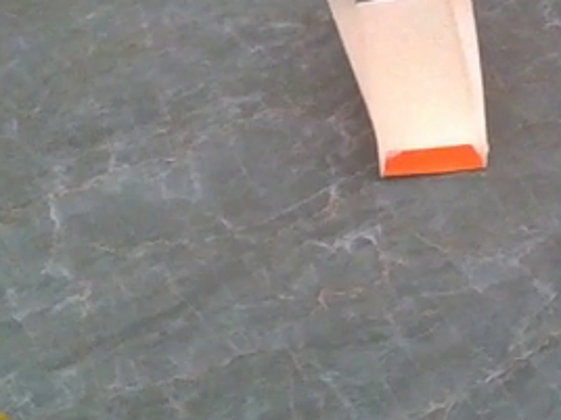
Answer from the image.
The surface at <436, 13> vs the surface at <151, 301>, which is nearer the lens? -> the surface at <151, 301>
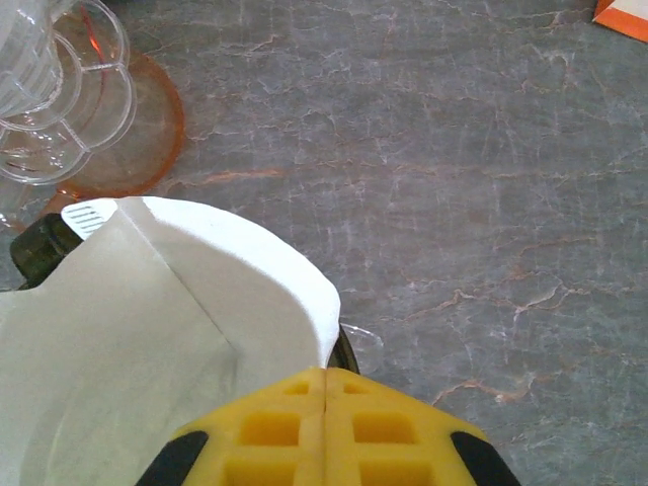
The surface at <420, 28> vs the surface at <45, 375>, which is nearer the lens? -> the surface at <45, 375>
